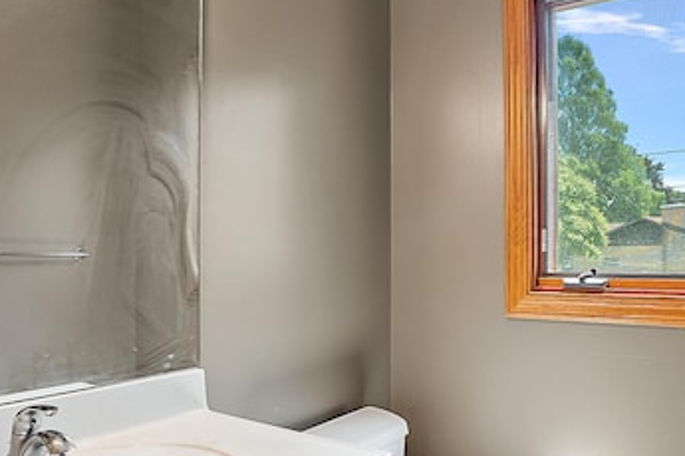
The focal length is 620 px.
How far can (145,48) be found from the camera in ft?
4.59

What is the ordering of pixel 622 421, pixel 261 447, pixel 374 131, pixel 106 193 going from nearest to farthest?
pixel 261 447
pixel 106 193
pixel 622 421
pixel 374 131

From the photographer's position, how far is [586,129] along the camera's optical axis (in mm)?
1826

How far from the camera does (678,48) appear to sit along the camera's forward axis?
1.70 meters

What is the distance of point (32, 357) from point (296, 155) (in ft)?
2.80

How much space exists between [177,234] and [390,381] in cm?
97

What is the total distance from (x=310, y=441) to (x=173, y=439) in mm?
270

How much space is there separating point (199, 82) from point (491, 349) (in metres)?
1.14

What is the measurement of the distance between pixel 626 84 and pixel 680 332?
0.71 m

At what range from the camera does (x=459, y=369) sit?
1.94 m

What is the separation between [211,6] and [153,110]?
12.1 inches

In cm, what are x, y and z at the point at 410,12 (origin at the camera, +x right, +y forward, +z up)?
(23, 209, 71)

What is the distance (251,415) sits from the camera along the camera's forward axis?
5.14ft

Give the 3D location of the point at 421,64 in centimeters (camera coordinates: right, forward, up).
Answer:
(26, 206, 53)

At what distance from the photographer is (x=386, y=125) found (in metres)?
2.09

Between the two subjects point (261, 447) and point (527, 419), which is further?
point (527, 419)

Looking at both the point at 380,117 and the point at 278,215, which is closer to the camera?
the point at 278,215

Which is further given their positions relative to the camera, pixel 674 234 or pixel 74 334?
pixel 674 234

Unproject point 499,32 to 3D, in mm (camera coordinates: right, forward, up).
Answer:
(480, 1912, 591)

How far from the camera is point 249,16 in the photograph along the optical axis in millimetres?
1620

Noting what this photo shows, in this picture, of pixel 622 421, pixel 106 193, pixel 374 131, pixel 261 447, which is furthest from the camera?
pixel 374 131

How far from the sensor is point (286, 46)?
1.73m

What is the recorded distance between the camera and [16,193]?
117cm
